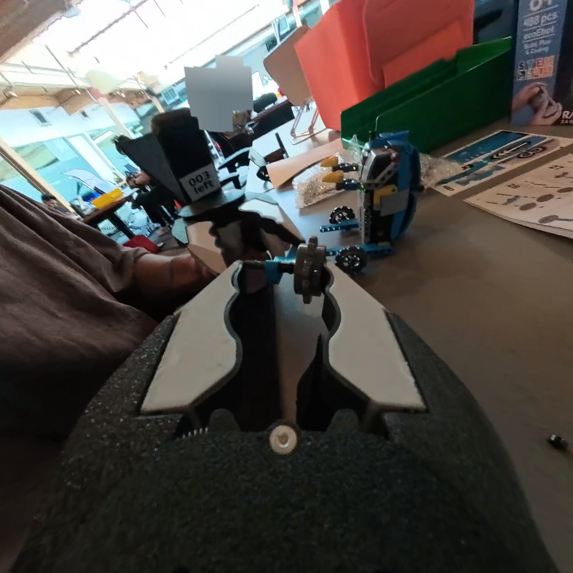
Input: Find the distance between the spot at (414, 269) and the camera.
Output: 276 millimeters
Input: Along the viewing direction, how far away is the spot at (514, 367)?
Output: 173 millimeters
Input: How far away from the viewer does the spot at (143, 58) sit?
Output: 4722 millimeters
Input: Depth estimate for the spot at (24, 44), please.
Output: 3503 millimeters
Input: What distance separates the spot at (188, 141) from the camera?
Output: 232 millimeters
